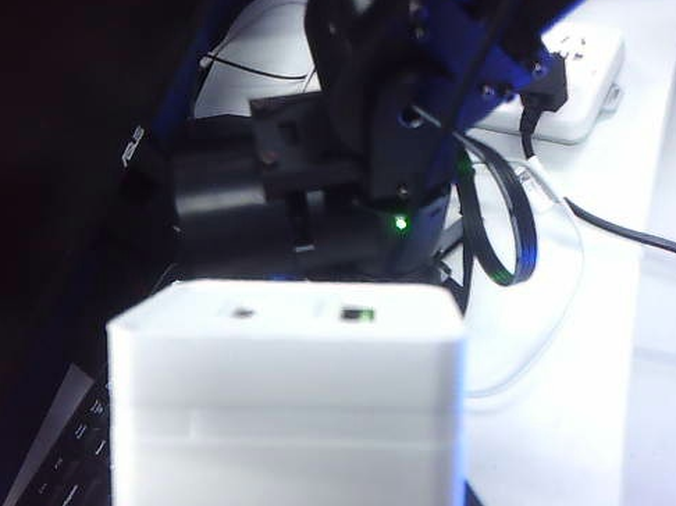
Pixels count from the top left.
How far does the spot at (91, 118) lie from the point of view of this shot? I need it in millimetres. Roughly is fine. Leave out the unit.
392

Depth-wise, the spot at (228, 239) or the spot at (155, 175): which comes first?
spot at (228, 239)

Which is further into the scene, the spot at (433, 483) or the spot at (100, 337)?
spot at (100, 337)

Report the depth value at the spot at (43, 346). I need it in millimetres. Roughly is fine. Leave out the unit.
529

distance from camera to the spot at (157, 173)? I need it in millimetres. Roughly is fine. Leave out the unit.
486

